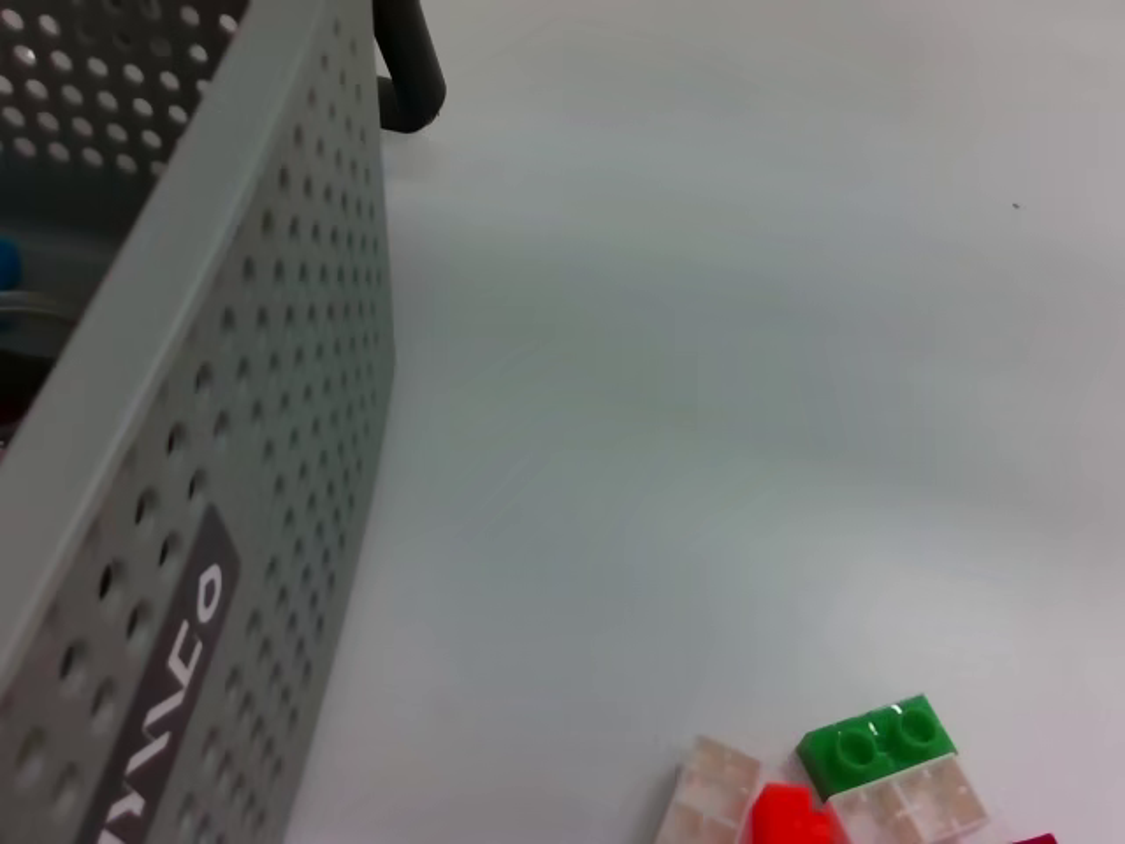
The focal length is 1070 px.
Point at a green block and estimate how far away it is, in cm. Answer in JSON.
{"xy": [856, 751], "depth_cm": 23.7}
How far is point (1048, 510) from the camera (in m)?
0.29
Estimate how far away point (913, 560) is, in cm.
27.8
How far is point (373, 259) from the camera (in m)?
0.23
